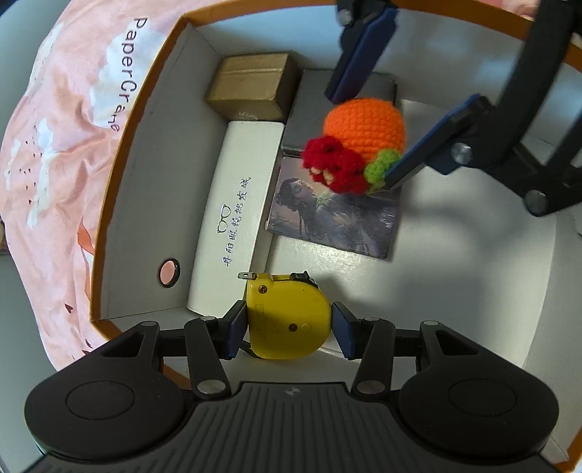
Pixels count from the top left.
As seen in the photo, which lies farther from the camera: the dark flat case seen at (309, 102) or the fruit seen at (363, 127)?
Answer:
The dark flat case
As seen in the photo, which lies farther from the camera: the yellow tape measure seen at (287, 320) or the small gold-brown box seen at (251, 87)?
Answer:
The small gold-brown box
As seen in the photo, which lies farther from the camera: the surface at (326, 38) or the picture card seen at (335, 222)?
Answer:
The picture card seen at (335, 222)
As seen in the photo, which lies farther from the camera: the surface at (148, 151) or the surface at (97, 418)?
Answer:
The surface at (148, 151)
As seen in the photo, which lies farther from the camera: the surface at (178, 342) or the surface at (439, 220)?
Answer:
The surface at (439, 220)
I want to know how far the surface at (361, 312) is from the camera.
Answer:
Around 194 mm
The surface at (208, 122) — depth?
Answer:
Around 184 mm
